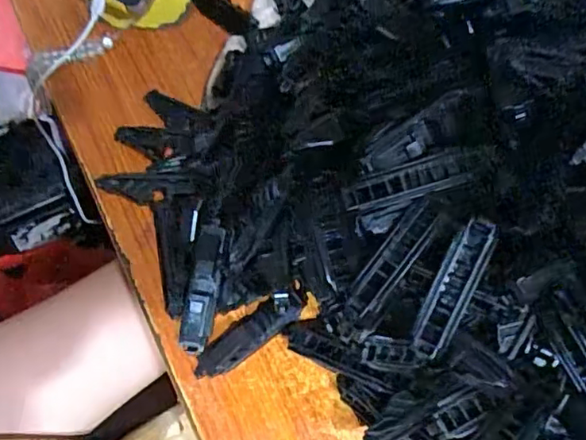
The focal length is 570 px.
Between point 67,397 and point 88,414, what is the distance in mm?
23

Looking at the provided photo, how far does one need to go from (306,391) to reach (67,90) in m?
0.292

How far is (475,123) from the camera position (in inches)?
12.46

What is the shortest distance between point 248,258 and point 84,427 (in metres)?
0.227

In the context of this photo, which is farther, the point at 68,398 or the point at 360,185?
the point at 68,398

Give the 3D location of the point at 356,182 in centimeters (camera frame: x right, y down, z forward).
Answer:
(3.4, -2.0, 32.0)

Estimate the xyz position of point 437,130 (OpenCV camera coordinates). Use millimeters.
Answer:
(77, -48, 322)

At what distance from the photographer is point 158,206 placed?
383mm

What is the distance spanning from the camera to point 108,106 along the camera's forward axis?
42.4cm

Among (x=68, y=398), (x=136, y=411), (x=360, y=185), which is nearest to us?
(x=360, y=185)

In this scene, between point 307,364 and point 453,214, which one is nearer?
point 453,214

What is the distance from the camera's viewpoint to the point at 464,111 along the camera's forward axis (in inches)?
12.66

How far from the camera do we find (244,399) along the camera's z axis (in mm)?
331

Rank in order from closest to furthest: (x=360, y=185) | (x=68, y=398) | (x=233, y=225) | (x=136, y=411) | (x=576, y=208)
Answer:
1. (x=576, y=208)
2. (x=360, y=185)
3. (x=233, y=225)
4. (x=68, y=398)
5. (x=136, y=411)

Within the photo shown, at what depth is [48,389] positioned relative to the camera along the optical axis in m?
0.425

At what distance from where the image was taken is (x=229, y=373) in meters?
0.335

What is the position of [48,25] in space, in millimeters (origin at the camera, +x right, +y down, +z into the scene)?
(-210, -166, 478)

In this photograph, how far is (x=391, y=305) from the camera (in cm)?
31.9

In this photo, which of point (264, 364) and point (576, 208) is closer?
point (576, 208)

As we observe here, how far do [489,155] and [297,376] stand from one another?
0.165 meters

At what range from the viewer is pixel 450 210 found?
305 millimetres

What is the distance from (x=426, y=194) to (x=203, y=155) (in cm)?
15.5

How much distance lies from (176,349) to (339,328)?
0.323 ft
